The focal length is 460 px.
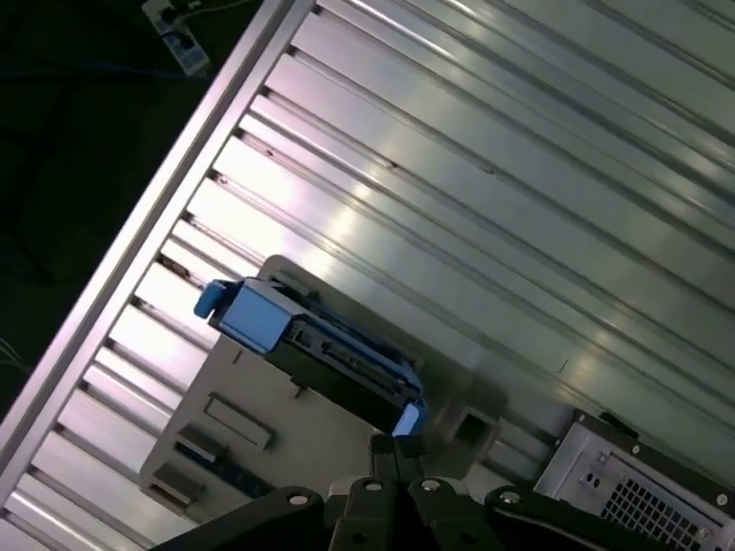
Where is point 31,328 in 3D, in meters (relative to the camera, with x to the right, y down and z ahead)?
(-0.906, 0.131, 1.225)

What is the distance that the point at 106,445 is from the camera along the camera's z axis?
1.188ft

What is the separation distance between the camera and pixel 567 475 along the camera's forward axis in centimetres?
33.7

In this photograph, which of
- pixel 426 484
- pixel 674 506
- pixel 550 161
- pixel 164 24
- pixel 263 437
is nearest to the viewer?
pixel 426 484

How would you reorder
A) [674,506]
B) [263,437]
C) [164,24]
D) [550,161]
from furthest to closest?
[164,24]
[550,161]
[263,437]
[674,506]

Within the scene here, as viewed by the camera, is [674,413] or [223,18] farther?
[223,18]

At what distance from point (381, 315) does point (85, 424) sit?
254 millimetres

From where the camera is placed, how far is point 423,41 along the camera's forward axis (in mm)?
368

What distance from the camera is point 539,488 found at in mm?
344

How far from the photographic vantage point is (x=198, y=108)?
36.8 cm

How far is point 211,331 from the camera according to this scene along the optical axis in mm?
363

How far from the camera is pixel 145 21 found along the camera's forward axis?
1207 mm

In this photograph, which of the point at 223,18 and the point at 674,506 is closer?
the point at 674,506

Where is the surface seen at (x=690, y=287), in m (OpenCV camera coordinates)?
(0.258, 0.005, 0.357)

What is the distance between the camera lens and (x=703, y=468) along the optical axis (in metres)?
0.352

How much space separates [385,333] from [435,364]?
0.046m

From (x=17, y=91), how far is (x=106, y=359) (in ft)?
4.182

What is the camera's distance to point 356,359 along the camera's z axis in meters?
0.207

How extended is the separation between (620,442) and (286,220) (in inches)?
11.10

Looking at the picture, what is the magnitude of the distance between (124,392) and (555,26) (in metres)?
0.455

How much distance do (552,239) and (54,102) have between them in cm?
139.5

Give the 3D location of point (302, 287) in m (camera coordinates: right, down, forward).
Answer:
(-0.048, 0.005, 0.350)
